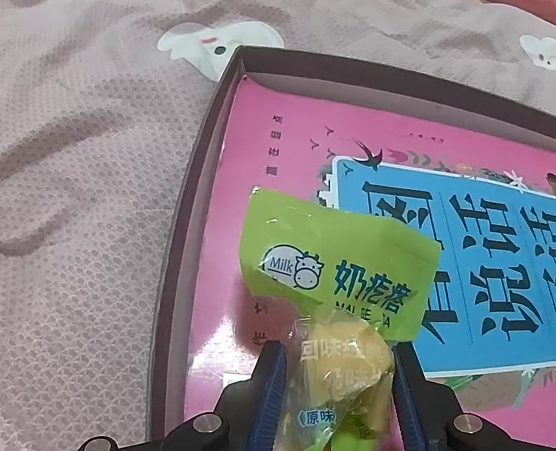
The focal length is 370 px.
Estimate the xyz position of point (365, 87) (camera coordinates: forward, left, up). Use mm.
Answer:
(213, -50, 85)

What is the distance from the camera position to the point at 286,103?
0.208m

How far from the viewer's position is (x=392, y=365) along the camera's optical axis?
9.8 centimetres

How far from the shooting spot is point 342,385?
0.318 ft

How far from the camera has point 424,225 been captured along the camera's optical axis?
172 mm

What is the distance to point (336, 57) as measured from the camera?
20.3 cm

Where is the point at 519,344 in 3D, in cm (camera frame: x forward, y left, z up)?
(13.7, -10.8, -5.3)

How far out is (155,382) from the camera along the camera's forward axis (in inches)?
3.75

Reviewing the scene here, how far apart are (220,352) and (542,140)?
25.7 cm

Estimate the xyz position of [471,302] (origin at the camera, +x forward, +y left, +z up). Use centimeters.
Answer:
(14.9, -8.5, -3.4)

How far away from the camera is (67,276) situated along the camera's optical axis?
5.54 inches

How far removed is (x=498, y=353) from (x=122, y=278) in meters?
0.161

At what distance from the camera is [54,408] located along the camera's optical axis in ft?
0.344

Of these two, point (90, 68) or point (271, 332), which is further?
point (90, 68)

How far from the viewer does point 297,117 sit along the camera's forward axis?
0.204 meters

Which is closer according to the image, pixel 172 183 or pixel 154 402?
pixel 154 402

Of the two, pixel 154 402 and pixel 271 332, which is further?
pixel 271 332

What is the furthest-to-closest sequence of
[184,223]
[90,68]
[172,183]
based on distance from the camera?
[90,68]
[172,183]
[184,223]

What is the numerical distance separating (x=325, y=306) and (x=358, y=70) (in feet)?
0.512

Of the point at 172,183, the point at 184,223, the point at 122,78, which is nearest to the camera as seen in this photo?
the point at 184,223

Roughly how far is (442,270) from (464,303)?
18 millimetres

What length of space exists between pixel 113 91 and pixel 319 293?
0.163 meters

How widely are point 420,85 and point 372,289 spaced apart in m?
0.154
